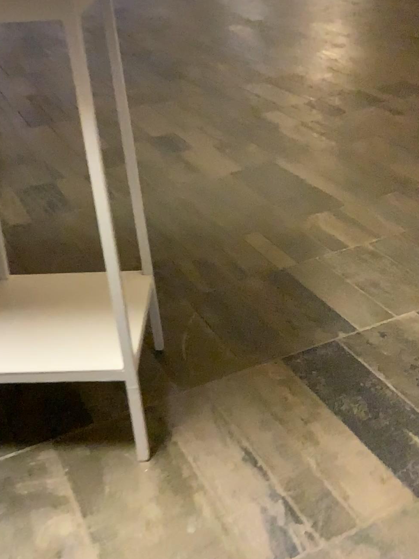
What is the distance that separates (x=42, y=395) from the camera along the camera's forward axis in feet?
6.50

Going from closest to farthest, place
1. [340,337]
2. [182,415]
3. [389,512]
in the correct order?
[389,512], [182,415], [340,337]

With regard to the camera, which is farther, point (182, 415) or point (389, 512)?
point (182, 415)

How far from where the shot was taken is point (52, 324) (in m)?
1.80

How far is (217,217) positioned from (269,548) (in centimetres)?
160

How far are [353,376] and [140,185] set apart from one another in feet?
5.22

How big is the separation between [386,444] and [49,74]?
12.6 feet

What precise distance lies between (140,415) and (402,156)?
7.20 feet

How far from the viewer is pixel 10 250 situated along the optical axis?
2.74 metres

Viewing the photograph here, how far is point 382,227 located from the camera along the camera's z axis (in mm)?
2790

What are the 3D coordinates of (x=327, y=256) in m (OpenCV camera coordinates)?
(0.44, -0.09, 2.61)

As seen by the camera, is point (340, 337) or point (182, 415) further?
point (340, 337)

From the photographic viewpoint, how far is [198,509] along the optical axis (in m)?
1.64

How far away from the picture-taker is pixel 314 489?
1.68 meters

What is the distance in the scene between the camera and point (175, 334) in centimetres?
222

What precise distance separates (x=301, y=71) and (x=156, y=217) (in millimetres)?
2209

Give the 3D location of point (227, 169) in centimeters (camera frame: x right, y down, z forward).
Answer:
(9, -54, 334)

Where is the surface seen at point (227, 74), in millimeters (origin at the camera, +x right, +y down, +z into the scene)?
(123, -1390, 4613)

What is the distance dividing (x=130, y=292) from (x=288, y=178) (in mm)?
1511

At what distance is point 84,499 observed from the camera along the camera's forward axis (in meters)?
1.67

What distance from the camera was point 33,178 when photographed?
3.33 meters

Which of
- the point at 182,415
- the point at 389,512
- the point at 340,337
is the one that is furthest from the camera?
the point at 340,337
